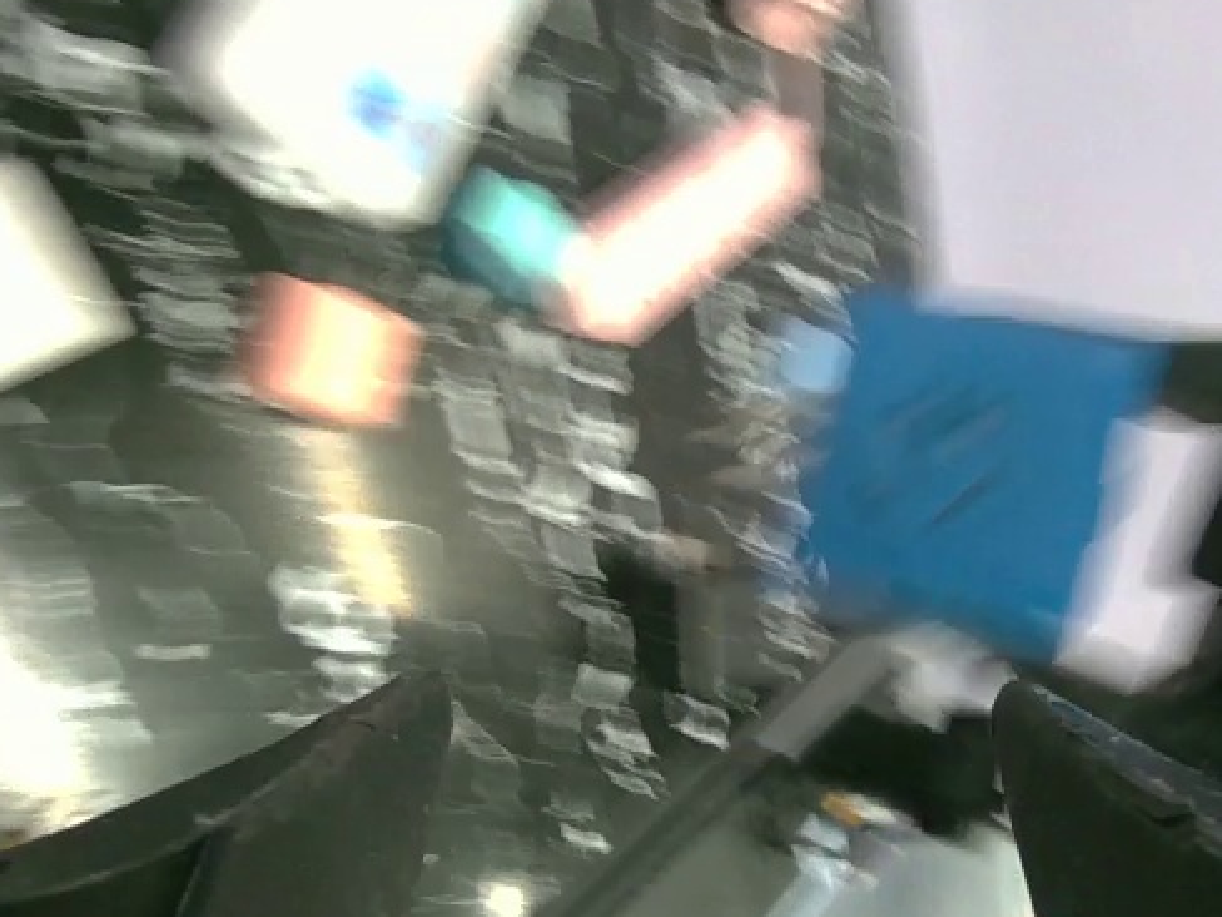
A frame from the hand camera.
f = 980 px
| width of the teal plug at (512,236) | 53 millimetres. |
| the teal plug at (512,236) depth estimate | 414 millimetres. |
